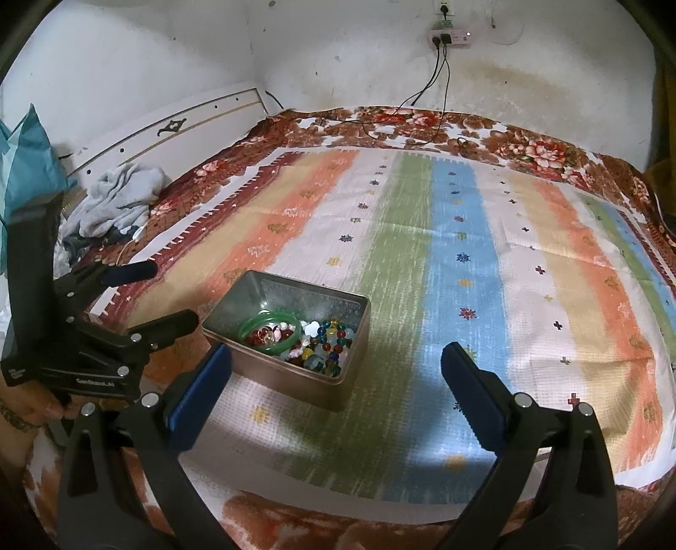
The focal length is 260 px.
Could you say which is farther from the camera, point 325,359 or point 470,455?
point 325,359

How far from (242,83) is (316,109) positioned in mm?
424

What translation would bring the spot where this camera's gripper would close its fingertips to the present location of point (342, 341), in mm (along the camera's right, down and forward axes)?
(3, 34, 137)

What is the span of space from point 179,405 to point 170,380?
25.7cm

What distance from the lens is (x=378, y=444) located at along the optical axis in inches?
7.69

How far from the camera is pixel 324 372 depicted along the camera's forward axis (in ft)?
0.815

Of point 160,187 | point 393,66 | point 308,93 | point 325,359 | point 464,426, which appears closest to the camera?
point 464,426

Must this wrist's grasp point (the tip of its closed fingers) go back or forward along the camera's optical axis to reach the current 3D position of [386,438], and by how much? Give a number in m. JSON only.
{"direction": "forward", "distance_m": 0.068}

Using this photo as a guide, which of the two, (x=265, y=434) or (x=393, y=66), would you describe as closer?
(x=265, y=434)

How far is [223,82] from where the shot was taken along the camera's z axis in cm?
90.3

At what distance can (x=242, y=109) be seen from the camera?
3.375 ft

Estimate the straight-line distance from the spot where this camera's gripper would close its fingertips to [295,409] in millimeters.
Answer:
143

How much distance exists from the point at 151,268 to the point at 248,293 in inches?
4.57

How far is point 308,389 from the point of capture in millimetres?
202

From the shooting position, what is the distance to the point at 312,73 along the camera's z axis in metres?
1.006

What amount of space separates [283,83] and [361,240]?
3.954 feet

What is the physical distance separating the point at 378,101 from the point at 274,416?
1.257 metres

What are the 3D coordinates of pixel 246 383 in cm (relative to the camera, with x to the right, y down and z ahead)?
(-9.8, 11.7, 24.7)

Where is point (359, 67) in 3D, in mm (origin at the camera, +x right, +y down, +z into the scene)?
(98, -954, 921)

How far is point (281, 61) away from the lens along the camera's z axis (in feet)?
3.251

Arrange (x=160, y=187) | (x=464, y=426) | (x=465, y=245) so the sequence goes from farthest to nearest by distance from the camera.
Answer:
1. (x=160, y=187)
2. (x=465, y=245)
3. (x=464, y=426)

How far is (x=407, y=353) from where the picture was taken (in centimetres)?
26.4

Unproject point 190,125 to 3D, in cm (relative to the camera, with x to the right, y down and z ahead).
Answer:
(-60.5, -60.8, 81.2)

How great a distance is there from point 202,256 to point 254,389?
0.278 m

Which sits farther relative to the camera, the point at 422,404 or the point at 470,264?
the point at 470,264

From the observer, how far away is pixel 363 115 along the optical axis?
1009 mm

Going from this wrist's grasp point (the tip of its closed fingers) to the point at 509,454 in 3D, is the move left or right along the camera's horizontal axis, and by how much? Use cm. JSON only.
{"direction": "right", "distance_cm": 4.6}
